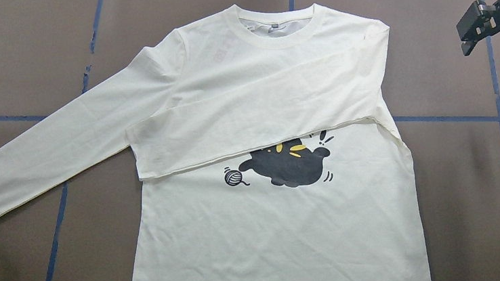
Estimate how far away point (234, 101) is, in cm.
90.3
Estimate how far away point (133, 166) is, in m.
0.858
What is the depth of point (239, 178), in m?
0.849
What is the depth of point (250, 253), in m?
0.803
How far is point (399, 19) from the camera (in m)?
0.981
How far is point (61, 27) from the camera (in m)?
0.972
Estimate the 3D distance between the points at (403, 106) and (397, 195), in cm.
18.0
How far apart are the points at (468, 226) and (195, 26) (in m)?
0.659
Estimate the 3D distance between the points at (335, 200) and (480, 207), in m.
0.257
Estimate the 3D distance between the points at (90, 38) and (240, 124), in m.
0.366
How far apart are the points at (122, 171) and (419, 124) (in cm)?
55.4
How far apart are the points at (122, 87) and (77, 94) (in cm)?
8.7
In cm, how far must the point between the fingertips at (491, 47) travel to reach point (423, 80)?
17.9
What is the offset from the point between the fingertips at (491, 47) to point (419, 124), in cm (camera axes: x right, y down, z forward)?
-8.6, 11.0, 13.0
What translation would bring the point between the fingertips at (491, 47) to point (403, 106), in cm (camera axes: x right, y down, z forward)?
-11.3, 7.5, 13.9
